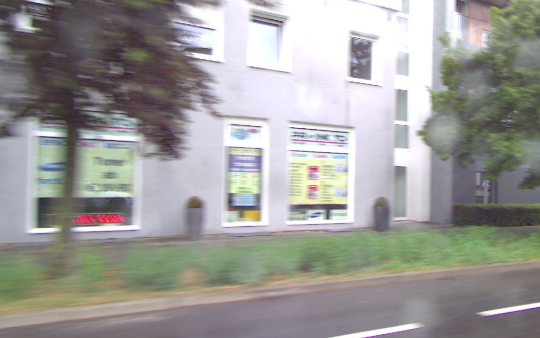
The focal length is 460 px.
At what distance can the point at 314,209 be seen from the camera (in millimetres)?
13901

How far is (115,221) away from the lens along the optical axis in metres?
11.8

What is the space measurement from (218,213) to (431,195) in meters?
8.31

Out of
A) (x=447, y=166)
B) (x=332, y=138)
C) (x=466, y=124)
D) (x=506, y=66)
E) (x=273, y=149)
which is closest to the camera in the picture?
(x=506, y=66)

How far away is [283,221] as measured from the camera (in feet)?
43.8

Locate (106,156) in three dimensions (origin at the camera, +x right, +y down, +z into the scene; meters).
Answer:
(-3.88, -0.28, 11.72)

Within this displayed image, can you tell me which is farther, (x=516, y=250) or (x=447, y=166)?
(x=447, y=166)

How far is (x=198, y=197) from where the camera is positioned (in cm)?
1146

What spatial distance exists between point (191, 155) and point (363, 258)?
20.8ft

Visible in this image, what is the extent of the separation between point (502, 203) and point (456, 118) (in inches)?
235

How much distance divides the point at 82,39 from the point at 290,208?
28.8 feet

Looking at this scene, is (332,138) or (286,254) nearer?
(286,254)

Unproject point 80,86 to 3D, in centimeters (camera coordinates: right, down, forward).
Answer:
(-201, -85, 528)

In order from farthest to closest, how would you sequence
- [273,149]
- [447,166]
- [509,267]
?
[447,166] > [273,149] > [509,267]

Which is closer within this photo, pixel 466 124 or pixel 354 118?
pixel 466 124

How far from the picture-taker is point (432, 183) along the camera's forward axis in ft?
54.1

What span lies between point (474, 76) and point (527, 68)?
180cm

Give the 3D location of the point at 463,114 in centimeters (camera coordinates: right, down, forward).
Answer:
(486, -131, 1120)

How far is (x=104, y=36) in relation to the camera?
188 inches

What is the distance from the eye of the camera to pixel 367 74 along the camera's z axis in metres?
15.8

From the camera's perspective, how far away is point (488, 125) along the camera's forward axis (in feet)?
34.2

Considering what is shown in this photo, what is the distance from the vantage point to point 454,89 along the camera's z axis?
11757 mm

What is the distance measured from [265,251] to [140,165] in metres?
6.32
